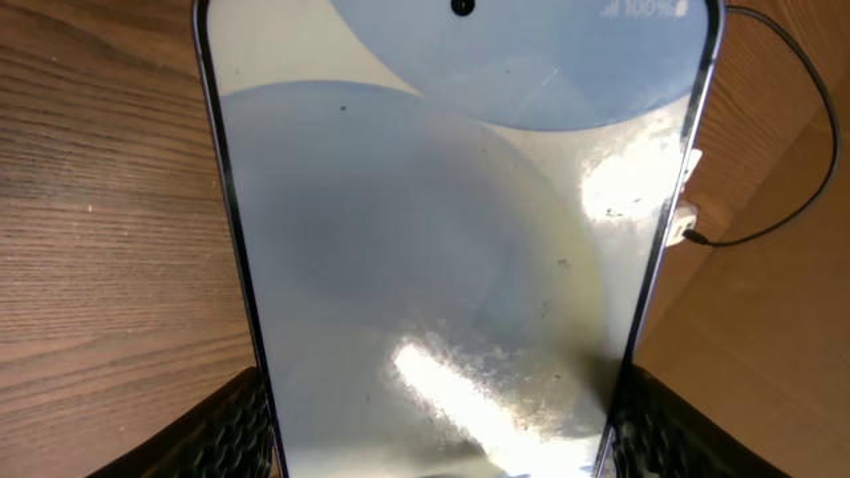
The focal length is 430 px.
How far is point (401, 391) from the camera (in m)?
0.090
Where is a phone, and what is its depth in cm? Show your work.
Position in the image: (453, 134)
Edges: (234, 239), (662, 239)
Span in the image = 662 − 234 = 428 px
Physical span ≈ 7.6 cm
Distance = focal length × physical span ÷ span in the image = 430 × 7.6 ÷ 428 = 7.6 cm
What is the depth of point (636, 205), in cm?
7.4
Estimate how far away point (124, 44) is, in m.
0.173
